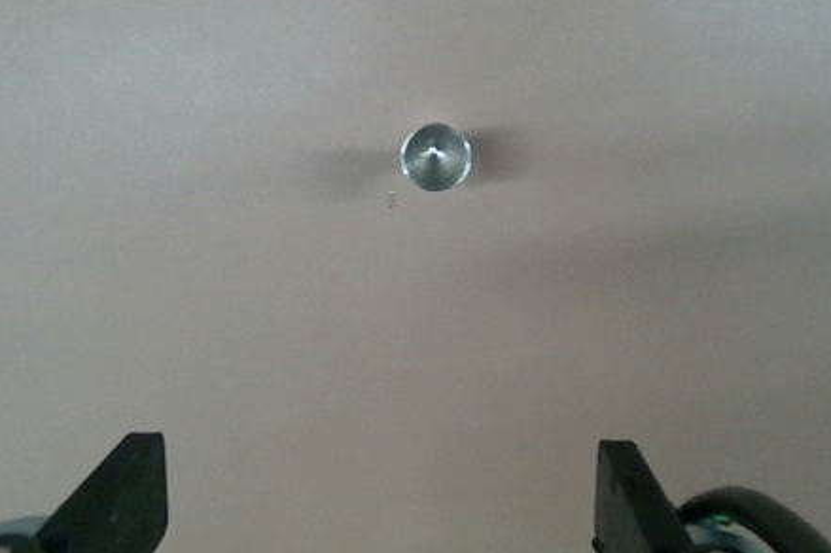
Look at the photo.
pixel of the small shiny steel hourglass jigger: (436,160)
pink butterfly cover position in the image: Not in the image.
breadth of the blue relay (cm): Can't see any blue relay.
